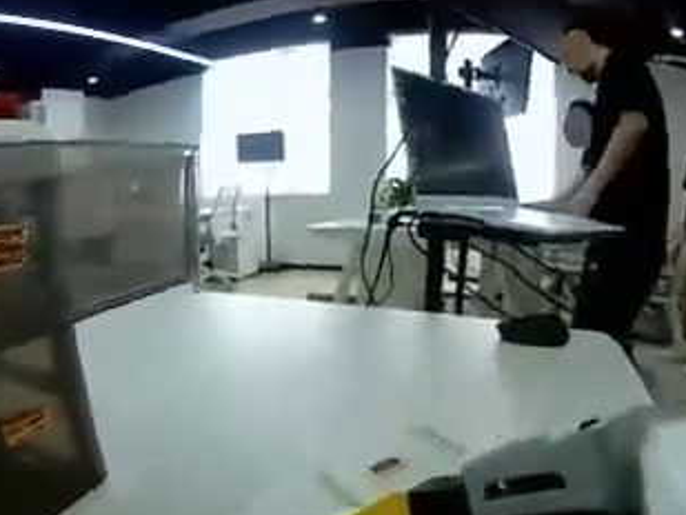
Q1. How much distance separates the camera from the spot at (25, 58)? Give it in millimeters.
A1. 3857 mm

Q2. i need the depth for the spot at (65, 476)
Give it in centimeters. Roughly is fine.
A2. 23 cm

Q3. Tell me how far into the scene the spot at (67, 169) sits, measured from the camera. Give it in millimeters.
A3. 128 mm

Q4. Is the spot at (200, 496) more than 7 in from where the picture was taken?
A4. yes

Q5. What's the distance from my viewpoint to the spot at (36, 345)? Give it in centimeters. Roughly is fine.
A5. 22 cm

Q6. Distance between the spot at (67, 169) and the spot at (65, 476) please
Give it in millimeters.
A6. 203 mm

